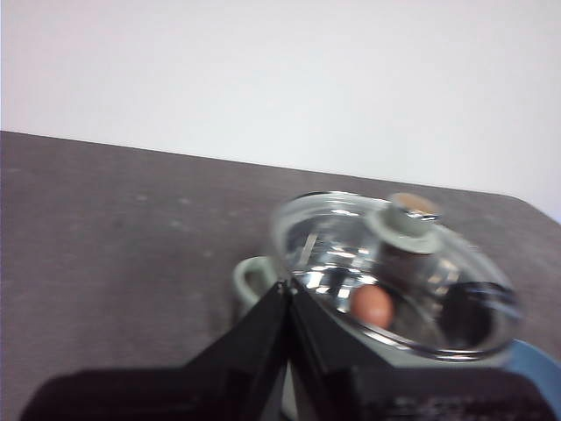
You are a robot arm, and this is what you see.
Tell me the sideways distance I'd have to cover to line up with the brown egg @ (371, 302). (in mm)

Right by 82 mm

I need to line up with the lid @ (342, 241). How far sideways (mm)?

Right by 64 mm

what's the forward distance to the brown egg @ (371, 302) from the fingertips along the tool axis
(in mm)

218 mm

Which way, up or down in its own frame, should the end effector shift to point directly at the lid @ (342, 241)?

Down

